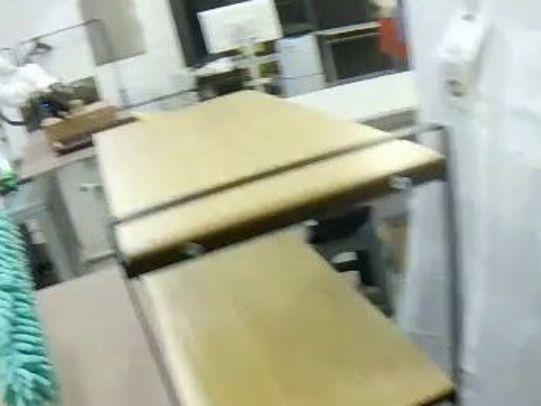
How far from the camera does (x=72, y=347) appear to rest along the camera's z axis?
85.3 cm

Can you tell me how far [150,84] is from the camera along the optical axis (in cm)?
635.0

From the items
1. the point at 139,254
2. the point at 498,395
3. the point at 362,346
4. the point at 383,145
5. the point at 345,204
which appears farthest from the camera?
the point at 498,395

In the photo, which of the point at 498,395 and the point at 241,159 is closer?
the point at 241,159

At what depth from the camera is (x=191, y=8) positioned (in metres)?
6.46

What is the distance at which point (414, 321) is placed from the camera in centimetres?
79.5

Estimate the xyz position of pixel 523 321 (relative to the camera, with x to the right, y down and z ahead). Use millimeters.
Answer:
(274, 117, 550)

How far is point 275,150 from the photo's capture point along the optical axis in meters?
0.41

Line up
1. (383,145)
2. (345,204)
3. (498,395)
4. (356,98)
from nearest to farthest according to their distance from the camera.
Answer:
(345,204), (383,145), (498,395), (356,98)

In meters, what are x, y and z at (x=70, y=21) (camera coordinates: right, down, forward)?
(-2.146, -2.082, 5.733)

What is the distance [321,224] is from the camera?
2.20m

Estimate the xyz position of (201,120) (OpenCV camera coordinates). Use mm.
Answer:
(-71, -87, 577)

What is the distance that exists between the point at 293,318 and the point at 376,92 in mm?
1854

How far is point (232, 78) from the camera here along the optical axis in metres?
5.55

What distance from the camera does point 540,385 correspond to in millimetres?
551

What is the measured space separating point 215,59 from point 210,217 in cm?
534.4

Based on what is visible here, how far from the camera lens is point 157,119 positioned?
2.142 ft

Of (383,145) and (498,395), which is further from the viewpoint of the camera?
(498,395)

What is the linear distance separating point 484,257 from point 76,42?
19.852 feet

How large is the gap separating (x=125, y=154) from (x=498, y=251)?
40.3 cm

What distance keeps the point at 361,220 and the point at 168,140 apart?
1766 millimetres

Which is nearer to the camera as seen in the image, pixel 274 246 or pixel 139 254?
pixel 139 254

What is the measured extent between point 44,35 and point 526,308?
6093 mm
